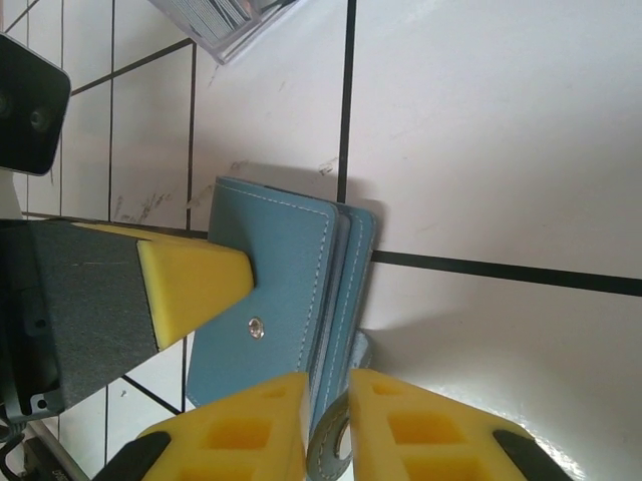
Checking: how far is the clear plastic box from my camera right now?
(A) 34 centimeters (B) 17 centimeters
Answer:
B
